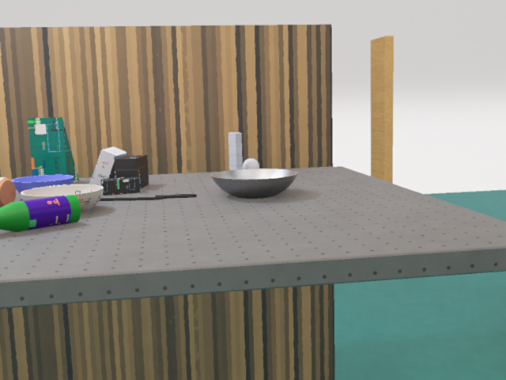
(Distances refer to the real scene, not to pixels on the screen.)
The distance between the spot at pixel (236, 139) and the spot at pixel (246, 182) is 0.329 m.
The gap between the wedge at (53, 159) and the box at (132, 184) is 0.197 m.
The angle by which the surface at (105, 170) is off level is 89 deg.
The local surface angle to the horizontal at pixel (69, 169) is 90 deg.
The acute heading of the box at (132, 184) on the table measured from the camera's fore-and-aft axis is 68 deg.
